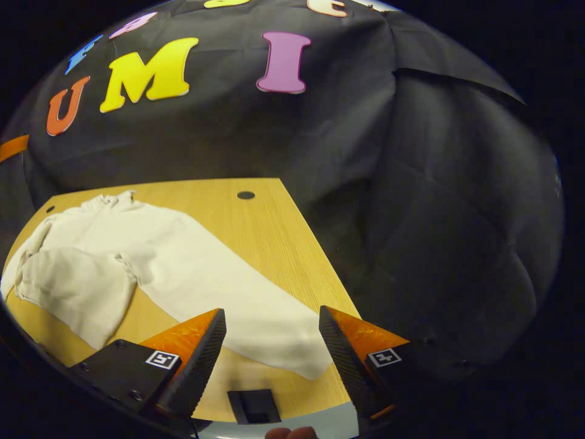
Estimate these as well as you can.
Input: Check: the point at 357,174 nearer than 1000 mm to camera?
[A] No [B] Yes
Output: B
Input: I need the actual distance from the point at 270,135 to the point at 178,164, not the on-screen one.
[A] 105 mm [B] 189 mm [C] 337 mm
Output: C
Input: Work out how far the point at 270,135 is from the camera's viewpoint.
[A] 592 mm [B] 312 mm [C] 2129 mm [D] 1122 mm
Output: A
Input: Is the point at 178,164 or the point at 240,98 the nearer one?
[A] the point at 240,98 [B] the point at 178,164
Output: A
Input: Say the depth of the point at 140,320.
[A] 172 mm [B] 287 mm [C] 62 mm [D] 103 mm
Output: A
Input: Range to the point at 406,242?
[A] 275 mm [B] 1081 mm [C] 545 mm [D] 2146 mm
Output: C
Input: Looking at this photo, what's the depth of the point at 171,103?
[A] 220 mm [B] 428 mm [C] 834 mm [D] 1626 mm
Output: B
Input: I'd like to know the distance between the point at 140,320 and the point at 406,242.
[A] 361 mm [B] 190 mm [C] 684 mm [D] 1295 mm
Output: C
